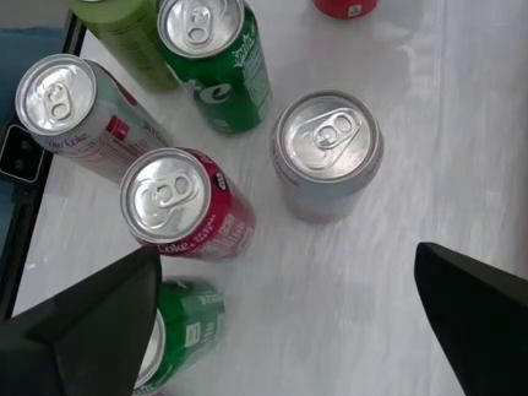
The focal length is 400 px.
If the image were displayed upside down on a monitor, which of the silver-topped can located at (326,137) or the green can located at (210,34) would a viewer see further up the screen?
the silver-topped can
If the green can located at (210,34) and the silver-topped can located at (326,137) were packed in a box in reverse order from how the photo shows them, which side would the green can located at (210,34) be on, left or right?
right
